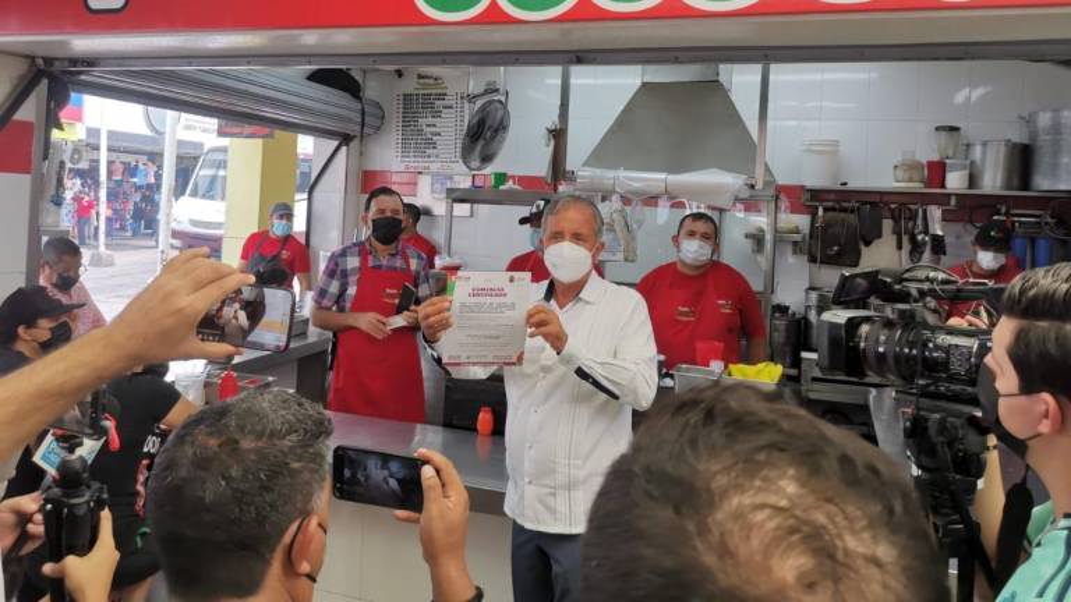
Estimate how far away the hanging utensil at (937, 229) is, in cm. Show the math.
Opposite edges: (932, 205), (939, 258)
Real size ≈ 39.3 cm
Size in pixels = √((939 - 932)² + (258 - 205)²) = 53 px
Focal length ≈ 790 px
Distance = focal length × real size / size in pixels = 790 × 39.3 / 53 = 585.8 cm
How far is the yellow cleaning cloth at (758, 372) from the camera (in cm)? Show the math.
Opposite edges: (726, 369), (783, 373)
Real size ≈ 24.5 cm
Size in pixels = √((783 - 726)² + (373 - 369)²) = 57 px
Distance = focal length × real size / size in pixels = 790 × 24.5 / 57 = 339.6 cm
